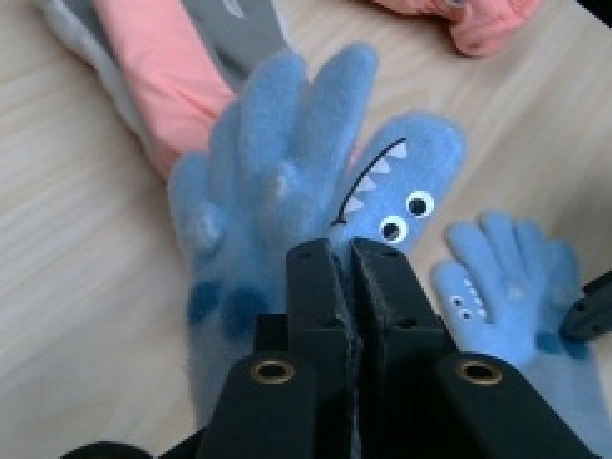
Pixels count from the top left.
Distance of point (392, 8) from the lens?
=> 13.3 inches
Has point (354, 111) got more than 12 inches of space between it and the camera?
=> nope
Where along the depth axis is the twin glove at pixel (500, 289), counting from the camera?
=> 10.0 inches
